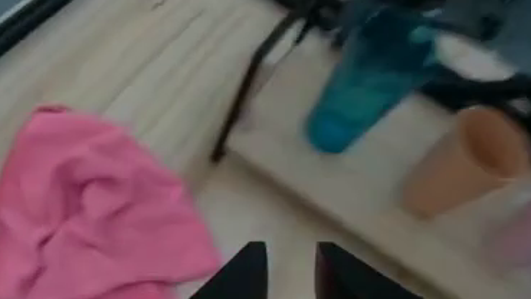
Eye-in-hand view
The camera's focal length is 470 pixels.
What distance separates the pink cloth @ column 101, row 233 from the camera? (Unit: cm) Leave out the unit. 43.6
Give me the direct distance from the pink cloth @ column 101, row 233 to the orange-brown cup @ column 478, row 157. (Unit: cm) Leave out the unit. 38.4
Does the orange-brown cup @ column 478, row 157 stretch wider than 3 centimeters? yep
